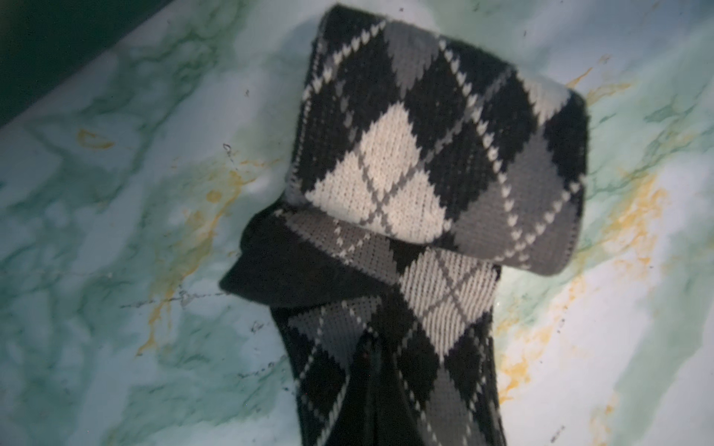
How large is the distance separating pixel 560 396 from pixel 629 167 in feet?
0.31

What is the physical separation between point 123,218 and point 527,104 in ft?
0.45

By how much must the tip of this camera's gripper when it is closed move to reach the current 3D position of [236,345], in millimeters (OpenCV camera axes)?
(-52, 0, 3)

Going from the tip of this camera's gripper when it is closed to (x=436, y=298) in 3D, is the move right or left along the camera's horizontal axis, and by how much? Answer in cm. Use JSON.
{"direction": "right", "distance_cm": 2.4}

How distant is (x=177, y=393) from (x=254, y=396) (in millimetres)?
29

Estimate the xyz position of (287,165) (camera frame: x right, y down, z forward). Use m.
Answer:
(-0.032, -0.015, 0.094)

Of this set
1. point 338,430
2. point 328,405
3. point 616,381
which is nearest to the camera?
point 338,430

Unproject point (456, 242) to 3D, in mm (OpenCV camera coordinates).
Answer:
(23, 9, 69)

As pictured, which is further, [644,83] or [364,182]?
[644,83]

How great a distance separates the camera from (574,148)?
65 millimetres

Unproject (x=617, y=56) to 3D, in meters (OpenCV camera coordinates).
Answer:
(0.098, -0.056, 0.099)

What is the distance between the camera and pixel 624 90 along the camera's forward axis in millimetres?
100

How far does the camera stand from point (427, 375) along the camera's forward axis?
0.09 metres

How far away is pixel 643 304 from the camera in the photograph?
0.348 feet

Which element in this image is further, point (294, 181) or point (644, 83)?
point (644, 83)

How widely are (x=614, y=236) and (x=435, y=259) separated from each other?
80 mm

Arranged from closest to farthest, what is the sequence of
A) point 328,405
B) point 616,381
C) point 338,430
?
1. point 338,430
2. point 328,405
3. point 616,381

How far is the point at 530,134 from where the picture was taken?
6.5 cm

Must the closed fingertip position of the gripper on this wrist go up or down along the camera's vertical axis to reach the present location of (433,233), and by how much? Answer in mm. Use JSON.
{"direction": "up", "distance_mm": 44}

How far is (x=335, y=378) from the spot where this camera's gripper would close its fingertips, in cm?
1.5

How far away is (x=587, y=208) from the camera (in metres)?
0.10

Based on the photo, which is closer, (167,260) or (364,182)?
(364,182)

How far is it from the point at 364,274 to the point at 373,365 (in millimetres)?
25

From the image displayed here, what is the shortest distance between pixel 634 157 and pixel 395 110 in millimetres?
109

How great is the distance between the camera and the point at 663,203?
104mm

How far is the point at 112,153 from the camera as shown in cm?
9.0

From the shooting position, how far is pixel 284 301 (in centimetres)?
7.3
